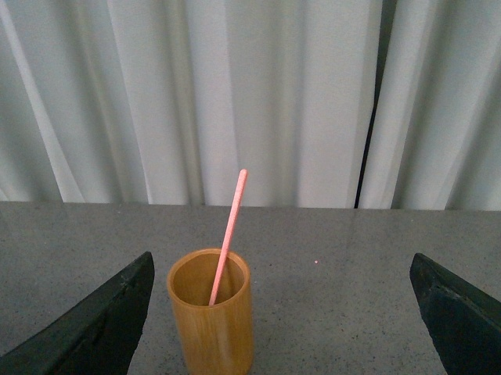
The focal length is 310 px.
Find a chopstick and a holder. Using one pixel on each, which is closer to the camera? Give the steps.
Chopstick: at (228, 235), depth: about 32.4 cm
Holder: at (210, 320), depth: about 27.4 cm
Depths: 27.4 < 32.4
Answer: holder
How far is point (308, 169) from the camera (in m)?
0.61
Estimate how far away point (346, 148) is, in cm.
57.7
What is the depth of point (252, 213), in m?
0.64
